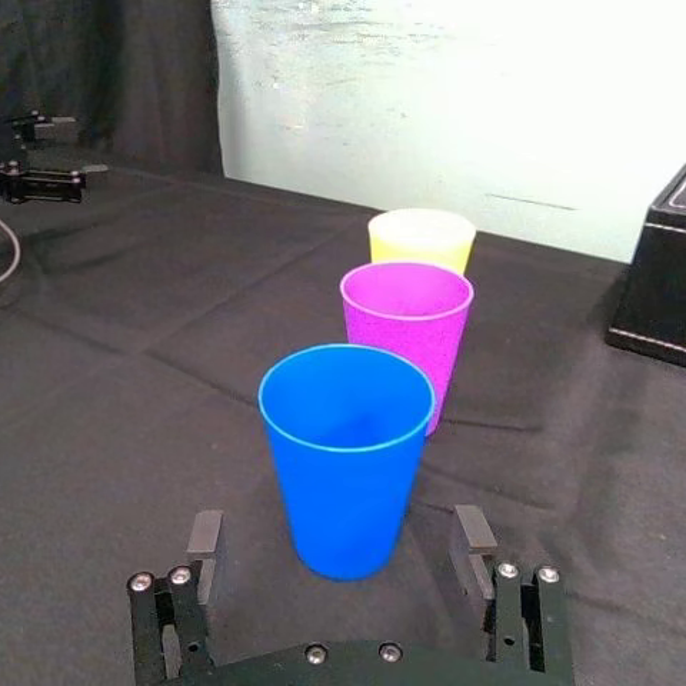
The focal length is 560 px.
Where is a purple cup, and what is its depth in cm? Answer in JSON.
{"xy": [408, 336], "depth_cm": 25.2}
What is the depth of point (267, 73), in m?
0.933
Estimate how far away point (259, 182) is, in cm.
105.0
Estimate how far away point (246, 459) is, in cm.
29.2
